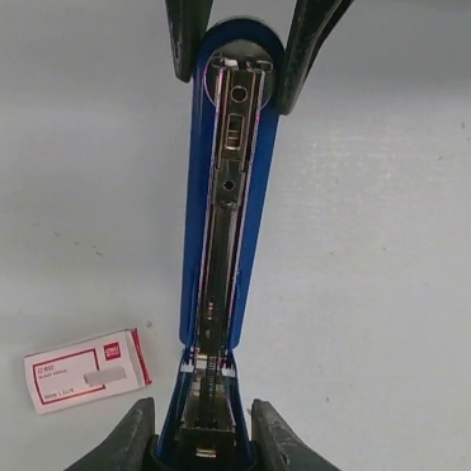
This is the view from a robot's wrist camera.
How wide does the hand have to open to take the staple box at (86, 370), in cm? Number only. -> 3.7
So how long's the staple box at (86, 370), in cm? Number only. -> 7.3
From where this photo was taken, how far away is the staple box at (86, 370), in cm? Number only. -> 30.7
